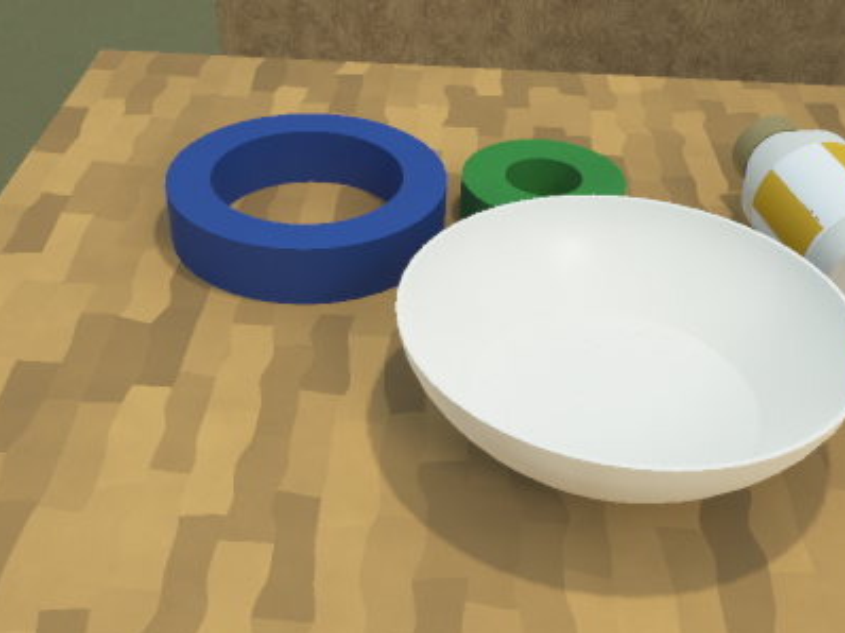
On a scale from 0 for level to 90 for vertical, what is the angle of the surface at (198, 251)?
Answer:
90 deg.
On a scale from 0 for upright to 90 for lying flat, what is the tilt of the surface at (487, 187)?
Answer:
89 deg.
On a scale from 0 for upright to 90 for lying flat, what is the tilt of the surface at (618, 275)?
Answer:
41 deg.
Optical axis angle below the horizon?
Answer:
35 deg.
